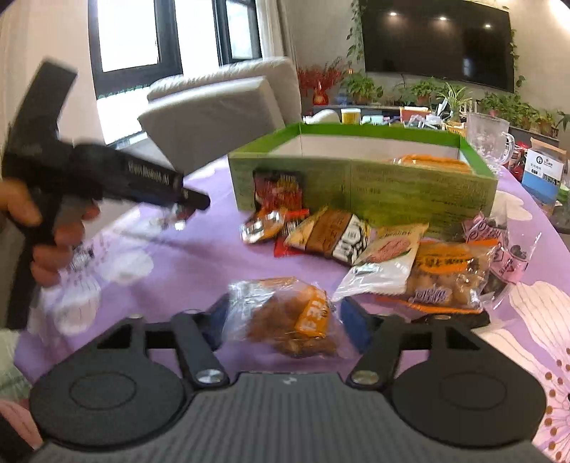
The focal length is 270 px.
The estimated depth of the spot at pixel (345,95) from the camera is 228.9 cm.
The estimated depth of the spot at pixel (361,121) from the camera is 104.3 cm.
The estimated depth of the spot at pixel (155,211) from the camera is 33.7 cm.
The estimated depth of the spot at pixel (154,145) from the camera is 122.7 cm.
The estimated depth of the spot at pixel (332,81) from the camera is 224.1 cm.
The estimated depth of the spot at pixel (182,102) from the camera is 71.8 cm.
